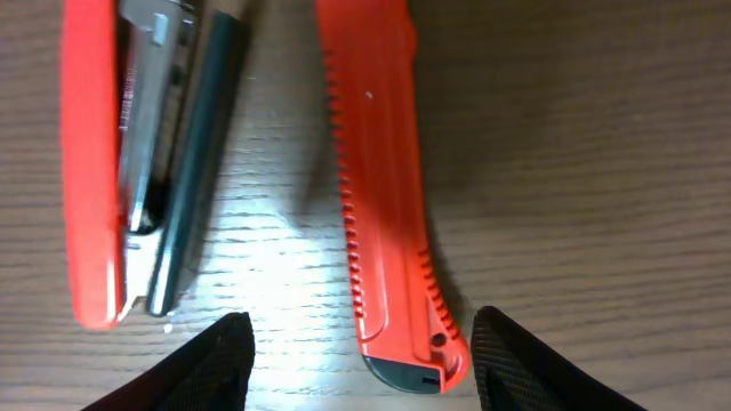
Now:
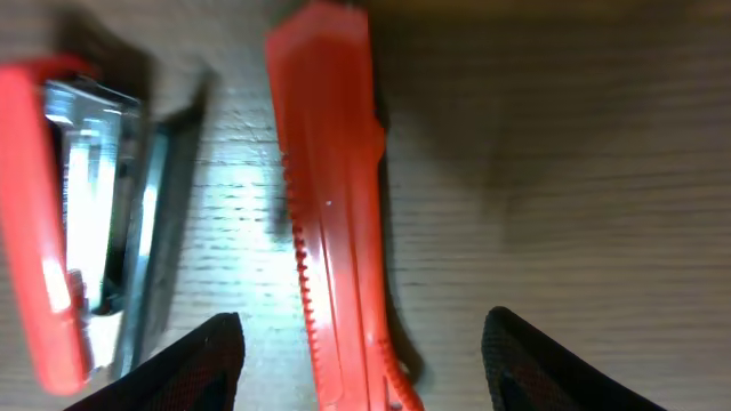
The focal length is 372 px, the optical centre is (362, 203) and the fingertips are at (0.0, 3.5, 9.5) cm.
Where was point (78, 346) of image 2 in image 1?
[115, 274]
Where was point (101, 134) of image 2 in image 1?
[162, 30]
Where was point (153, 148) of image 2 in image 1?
[206, 47]
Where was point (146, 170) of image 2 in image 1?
[196, 73]
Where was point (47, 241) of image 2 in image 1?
[102, 142]
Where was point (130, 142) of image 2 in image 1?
[184, 48]
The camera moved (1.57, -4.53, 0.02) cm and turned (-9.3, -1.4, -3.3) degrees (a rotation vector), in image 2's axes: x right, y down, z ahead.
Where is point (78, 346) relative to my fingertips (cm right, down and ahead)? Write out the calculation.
Same point in image 1: (115, 274)
Lens distortion: small
With the camera's turn undone = (115, 274) rotated by (9.3, 1.4, 3.3) degrees = (129, 199)
Disparity in y = 199 - 346 = -147 px
Pixels from centre = 199 - 203 = -4 px
Depth = (focal length × move down - pixels from centre × move ahead) / disparity = (372 × (-4.53) - (-4) × 0.02) / (-147) = (-1685.16 - (-0.08)) / (-147) = -1685.08 / (-147) = 11.5 cm
Right of the camera = (x - centre x) × depth / focal length = (78 - 362) × 11.5 / 372 = -8.8 cm
Down from the camera = (y - centre y) × depth / focal length = (346 - 203) × 11.5 / 372 = 4.4 cm
From the fingertips = (right, down, depth) - fingertips = (-8.8, 4.4, 11.5) - (0.0, 3.5, 9.5) = (-8.8, 0.9, 2.0) cm
If I closed now, would that point be between the fingertips? no
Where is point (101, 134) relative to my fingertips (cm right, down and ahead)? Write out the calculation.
Same point in image 1: (162, 30)
Lens distortion: small
With the camera's turn undone = (162, 30) rotated by (9.3, 1.4, 3.3) degrees = (168, -60)
Disparity in y = -60 - 134 = -194 px
Pixels from centre = -60 - 203 = -263 px
Depth = (focal length × move down - pixels from centre × move ahead) / disparity = (372 × (-4.53) - (-263) × 0.02) / (-194) = (-1685.16 - (-5.26)) / (-194) = -1679.9 / (-194) = 8.7 cm
Right of the camera = (x - centre x) × depth / focal length = (101 - 362) × 8.7 / 372 = -6.1 cm
Down from the camera = (y - centre y) × depth / focal length = (134 - 203) × 8.7 / 372 = -1.6 cm
From the fingertips = (right, down, depth) - fingertips = (-6.1, -1.6, 8.7) - (0.0, 3.5, 9.5) = (-6.1, -5.1, -0.8) cm
If I closed now, would that point be between the fingertips? no
